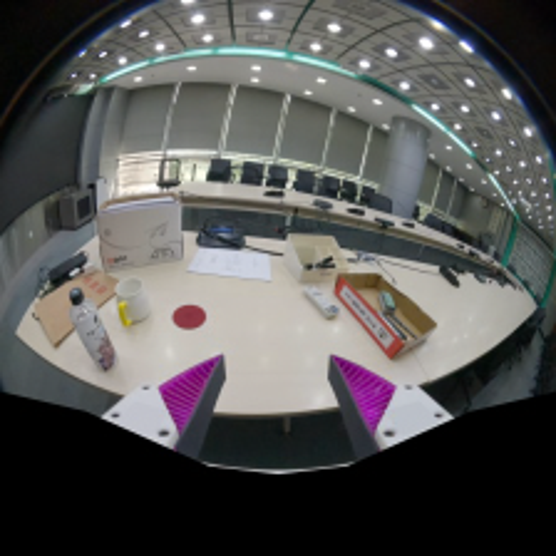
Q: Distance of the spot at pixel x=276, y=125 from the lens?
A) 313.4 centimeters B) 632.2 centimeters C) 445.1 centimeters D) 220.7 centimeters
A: C
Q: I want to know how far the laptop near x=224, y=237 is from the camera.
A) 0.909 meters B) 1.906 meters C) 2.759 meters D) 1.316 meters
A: A
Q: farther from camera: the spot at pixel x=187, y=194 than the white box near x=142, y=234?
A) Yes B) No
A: A
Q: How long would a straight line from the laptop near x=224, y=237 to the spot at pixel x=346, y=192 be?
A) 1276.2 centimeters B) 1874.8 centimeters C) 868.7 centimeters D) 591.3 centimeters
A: D
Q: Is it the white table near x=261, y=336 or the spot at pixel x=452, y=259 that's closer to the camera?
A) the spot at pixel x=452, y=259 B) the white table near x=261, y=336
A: B
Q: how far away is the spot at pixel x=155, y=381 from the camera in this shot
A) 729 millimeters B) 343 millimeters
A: B
